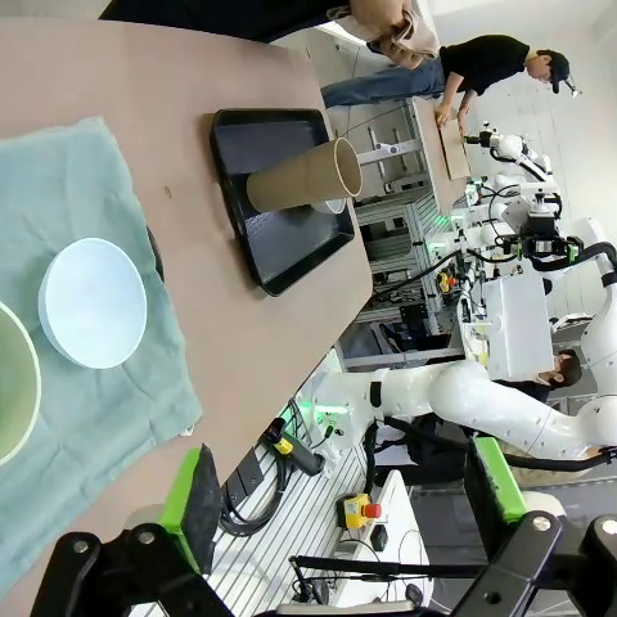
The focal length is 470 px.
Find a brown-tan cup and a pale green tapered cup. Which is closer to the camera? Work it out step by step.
Brown-tan cup: at (325, 172), depth ~ 61.0 cm
Pale green tapered cup: at (5, 360), depth ~ 20.0 cm
Comparison: 20.0 < 61.0
Answer: pale green tapered cup
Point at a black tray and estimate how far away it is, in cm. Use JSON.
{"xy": [286, 243], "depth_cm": 77.3}
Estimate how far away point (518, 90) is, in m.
4.53
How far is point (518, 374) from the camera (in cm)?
254.0
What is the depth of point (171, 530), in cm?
9.7
